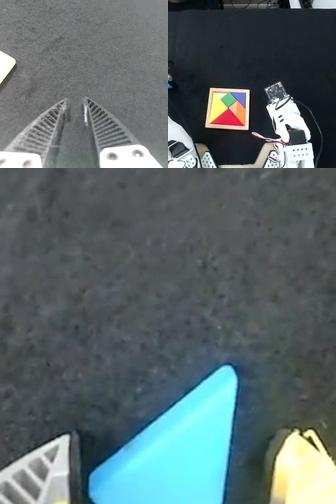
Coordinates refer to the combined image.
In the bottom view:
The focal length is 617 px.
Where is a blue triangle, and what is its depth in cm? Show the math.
Position in the image: (170, 481)
Endpoints: (97, 468), (225, 485)
Span in pixels = √((225 − 97)² + (485 − 468)²) = 129 px
Actual span ≈ 2.5 cm
Depth = focal length × actual span / span in pixels = 617 × 2.5 / 129 = 12.0 cm
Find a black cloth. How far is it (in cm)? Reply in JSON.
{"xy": [95, 208], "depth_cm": 10.3}
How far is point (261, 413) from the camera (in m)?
0.117
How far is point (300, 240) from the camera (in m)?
0.105
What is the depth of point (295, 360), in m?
0.113
